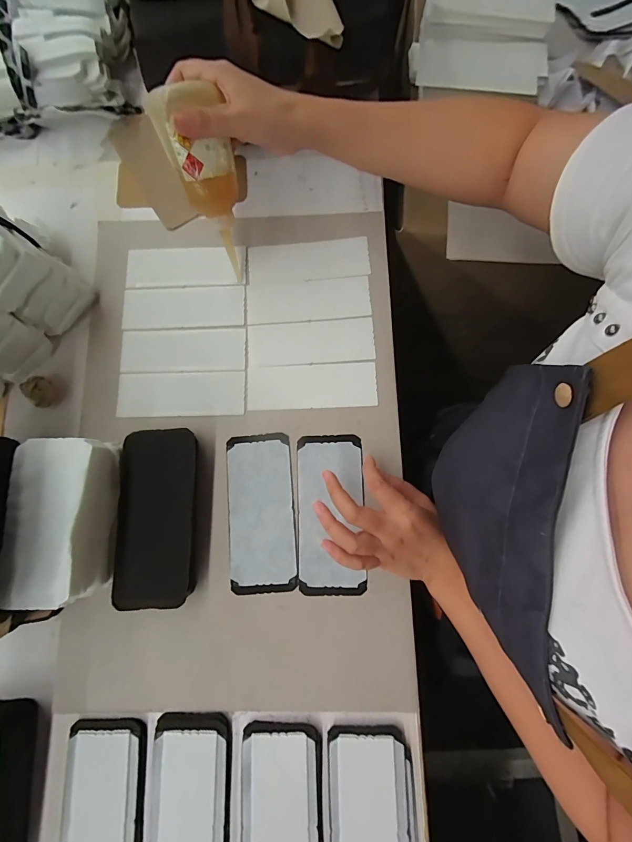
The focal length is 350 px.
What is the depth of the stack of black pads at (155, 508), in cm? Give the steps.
Edges: (159, 430), (150, 609)
Physical size ≈ 18.9 cm
Apparent size = √((159 − 150)² + (609 − 430)²) = 179 px
Distance from the camera = focal length × physical size / apparent size = 350 × 18.9 / 179 = 37.0 cm
